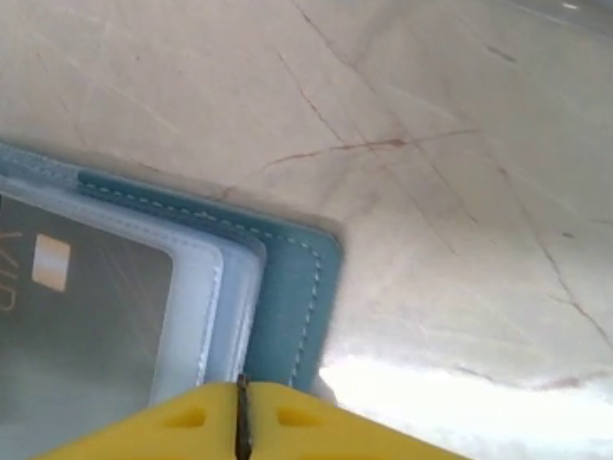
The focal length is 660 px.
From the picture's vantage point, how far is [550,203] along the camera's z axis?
0.121 meters

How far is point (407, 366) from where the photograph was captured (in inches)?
5.34

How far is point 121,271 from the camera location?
0.433 ft

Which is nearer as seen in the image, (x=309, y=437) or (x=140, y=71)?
(x=309, y=437)

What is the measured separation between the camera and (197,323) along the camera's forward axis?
0.131 m

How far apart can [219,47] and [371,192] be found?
4.1 centimetres

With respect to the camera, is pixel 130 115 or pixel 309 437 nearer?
pixel 309 437

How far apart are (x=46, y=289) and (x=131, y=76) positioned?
49 mm

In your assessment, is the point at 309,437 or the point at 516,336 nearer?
the point at 309,437

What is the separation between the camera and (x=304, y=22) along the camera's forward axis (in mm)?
121

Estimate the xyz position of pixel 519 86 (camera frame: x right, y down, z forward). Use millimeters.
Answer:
(36, -25, 116)

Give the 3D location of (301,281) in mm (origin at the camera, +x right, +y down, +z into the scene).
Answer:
(-1, 10, 133)

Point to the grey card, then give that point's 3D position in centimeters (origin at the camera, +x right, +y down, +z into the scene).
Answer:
[64, 334], at (-5.2, 2.3, 13.9)

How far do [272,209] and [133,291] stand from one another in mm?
33

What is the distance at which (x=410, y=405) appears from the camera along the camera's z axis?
0.452 ft

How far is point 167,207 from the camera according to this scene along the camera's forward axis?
0.136m

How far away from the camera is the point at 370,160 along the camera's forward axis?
0.412 feet

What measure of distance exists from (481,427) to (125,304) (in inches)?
2.91
